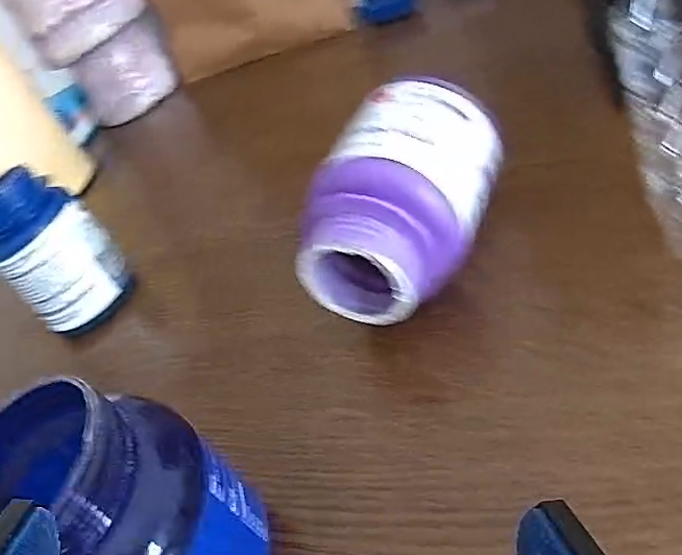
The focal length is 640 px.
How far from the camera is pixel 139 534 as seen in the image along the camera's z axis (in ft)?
0.463

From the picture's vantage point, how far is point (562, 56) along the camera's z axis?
1.180 feet

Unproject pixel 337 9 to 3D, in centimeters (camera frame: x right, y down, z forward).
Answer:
(0.0, -24.5, 55.1)

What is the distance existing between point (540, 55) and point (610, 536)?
1.003ft

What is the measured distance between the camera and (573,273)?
233mm

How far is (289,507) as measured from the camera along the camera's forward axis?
209mm

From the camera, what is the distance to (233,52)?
0.607 m

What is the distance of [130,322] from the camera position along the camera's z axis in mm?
343

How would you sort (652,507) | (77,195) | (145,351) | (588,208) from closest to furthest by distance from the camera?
(652,507), (588,208), (145,351), (77,195)

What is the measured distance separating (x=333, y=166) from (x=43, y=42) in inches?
19.47

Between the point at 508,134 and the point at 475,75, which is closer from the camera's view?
the point at 508,134

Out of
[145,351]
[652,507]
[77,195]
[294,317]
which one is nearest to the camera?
[652,507]

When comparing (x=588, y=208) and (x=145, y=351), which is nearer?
(x=588, y=208)

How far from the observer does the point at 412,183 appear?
0.736 feet

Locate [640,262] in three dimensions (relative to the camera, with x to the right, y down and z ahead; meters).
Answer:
(0.113, -0.007, 0.223)

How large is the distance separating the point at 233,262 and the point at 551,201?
16.9 centimetres

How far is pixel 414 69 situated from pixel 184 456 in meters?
0.343

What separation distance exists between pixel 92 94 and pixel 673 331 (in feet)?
2.068

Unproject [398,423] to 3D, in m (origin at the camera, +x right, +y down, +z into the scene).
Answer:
(0.020, 0.050, 0.218)

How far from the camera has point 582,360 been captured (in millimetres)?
203

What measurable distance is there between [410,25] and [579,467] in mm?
421

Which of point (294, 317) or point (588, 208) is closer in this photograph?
point (588, 208)

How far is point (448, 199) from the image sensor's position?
0.229 m
